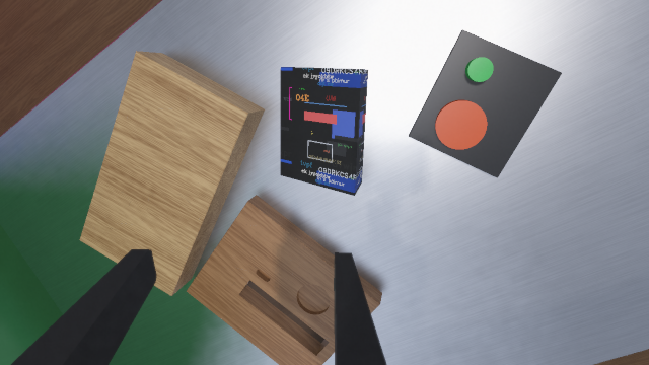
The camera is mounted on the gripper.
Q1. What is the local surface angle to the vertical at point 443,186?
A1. About 90 deg.

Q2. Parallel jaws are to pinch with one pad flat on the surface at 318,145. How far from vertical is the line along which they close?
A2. About 28 deg.

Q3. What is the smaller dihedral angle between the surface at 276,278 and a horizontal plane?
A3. About 0 deg.

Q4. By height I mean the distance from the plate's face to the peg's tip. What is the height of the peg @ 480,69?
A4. About 21 mm.

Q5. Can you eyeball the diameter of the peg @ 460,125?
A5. About 42 mm.

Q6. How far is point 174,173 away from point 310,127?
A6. About 146 mm.

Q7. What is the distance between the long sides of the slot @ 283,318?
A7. About 25 mm.

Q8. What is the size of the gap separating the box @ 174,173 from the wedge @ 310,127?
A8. About 16 mm.

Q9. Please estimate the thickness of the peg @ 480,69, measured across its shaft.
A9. About 19 mm.

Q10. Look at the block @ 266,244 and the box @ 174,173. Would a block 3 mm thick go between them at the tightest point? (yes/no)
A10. Yes.

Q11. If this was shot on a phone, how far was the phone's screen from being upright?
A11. About 70 deg.

